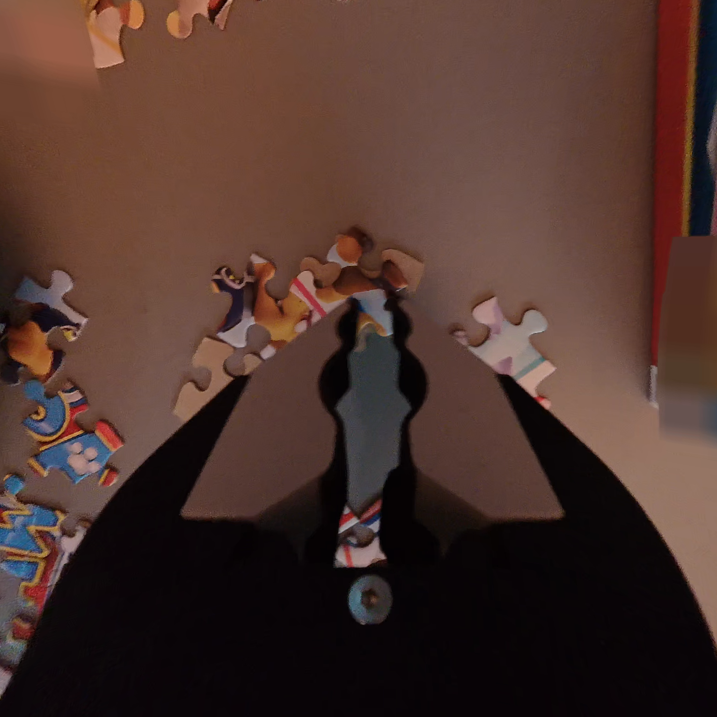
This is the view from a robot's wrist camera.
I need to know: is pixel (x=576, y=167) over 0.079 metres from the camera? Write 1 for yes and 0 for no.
1
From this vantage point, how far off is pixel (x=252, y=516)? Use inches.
2.6 inches.
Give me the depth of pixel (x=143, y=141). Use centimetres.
Roughly 15.8 centimetres.
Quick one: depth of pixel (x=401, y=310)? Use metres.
Looks like 0.121 metres.
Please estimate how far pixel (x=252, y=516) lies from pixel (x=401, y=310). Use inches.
I get 3.0 inches.
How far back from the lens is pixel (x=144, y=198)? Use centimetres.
16.1 centimetres.
